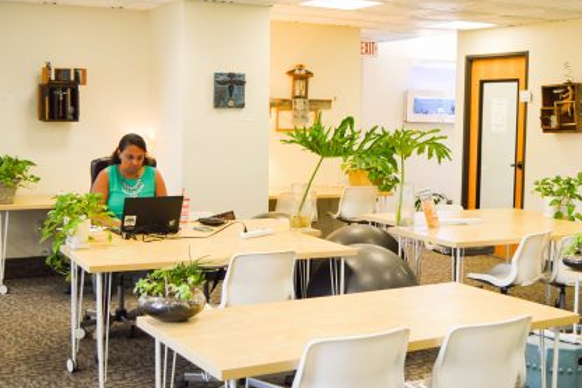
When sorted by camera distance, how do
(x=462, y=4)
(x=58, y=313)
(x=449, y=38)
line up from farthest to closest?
(x=449, y=38) → (x=462, y=4) → (x=58, y=313)

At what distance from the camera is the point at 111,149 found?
8.97 metres

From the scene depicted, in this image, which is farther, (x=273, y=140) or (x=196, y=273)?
(x=273, y=140)

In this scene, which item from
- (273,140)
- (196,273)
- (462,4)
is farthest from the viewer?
(273,140)

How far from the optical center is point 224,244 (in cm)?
519

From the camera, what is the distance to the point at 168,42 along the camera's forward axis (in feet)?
27.9

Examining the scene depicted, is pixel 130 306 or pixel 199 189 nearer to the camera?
pixel 130 306

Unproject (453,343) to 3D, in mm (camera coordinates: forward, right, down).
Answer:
(2957, 570, 523)

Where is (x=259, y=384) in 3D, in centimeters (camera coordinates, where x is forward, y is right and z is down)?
(441, -16, 98)

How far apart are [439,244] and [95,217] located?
7.41 feet

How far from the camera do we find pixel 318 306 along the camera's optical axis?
369 centimetres

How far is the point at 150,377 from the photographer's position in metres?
5.18

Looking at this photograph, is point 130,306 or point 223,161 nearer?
point 130,306

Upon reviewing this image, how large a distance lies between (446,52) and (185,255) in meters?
9.97

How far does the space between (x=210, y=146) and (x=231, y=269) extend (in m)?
4.24

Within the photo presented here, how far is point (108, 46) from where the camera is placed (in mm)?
8841

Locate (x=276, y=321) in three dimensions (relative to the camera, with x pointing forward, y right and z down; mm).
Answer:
(3383, -57, 504)

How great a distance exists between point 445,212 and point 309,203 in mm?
1686

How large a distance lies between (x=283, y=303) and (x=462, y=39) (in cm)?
755

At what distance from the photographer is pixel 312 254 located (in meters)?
4.94

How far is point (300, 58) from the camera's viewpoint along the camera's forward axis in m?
10.2

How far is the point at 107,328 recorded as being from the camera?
5.03 m

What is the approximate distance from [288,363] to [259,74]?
6.06m
